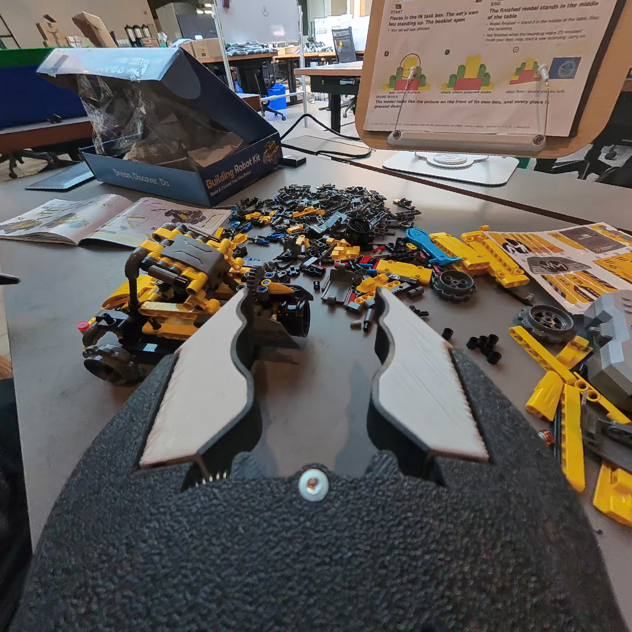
I'm trying to figure out if the standing instruction card near <479, 68> or the sticker sheet near <574, 263> is closer to the camera. Which?
=> sticker sheet
Depth estimate for the open instruction booklet near <102, 219>, please. (Unit: inches) Leave out the unit.
=> 16.1
How far is the dark blue open kit box near <178, 137> from me, looking through this camera, in inches? Leave out the unit.
=> 18.6
